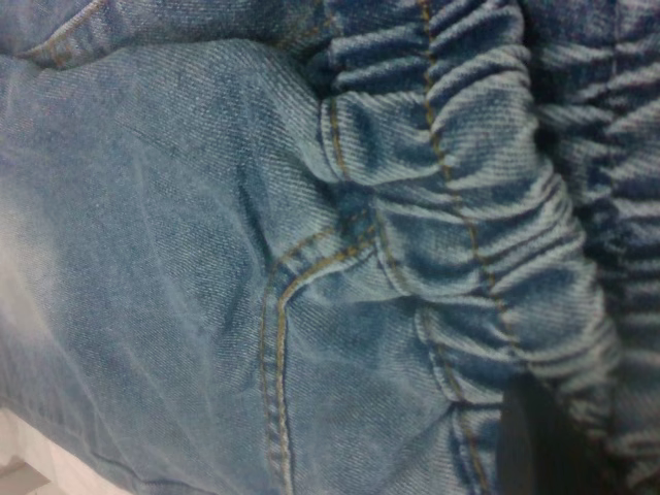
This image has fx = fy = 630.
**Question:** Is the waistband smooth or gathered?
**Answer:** Gathered and wrinkled

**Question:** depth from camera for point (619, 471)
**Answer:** 11.1 cm.

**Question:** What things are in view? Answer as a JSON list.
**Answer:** ["blue denim garment", "elastic waistband", "orange-brown stitching", "dark gripper finger", "pale surface"]

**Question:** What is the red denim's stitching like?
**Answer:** The denim is blue, not red, and its stitching is orange-brown.

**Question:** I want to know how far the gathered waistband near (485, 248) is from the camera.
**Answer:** 11.2 cm.

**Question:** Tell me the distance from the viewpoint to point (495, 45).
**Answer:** 10.1 cm.

